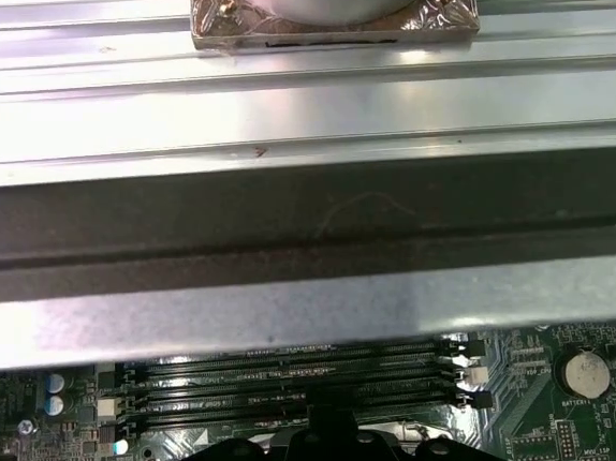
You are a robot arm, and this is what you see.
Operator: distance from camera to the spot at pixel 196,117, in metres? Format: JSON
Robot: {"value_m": 0.233}
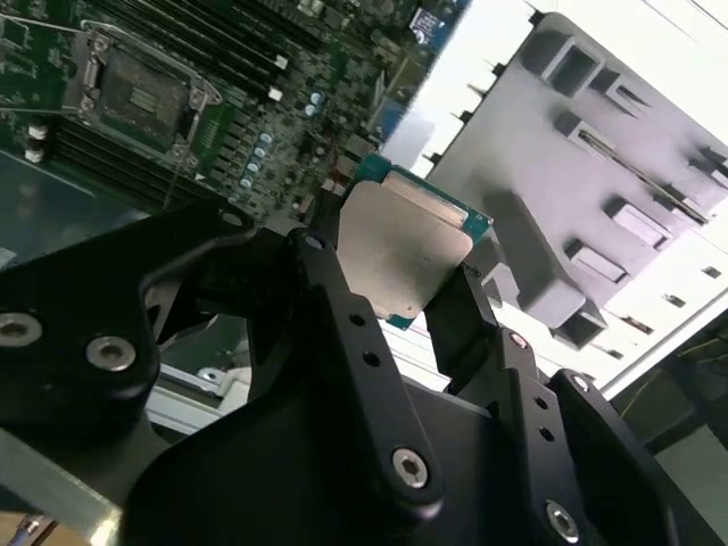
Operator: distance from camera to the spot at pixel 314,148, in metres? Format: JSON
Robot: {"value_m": 0.348}
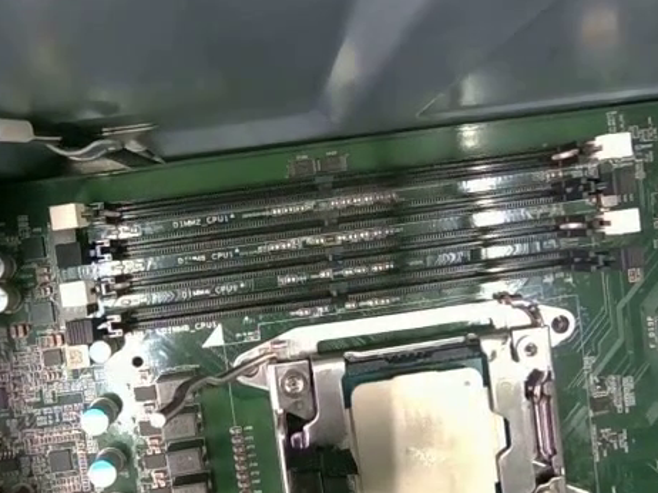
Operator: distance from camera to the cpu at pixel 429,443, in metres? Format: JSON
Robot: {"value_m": 0.164}
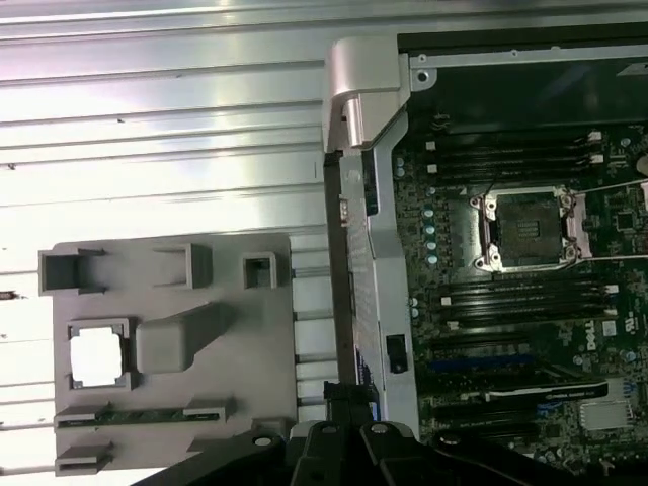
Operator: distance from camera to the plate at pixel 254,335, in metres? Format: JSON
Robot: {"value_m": 0.367}
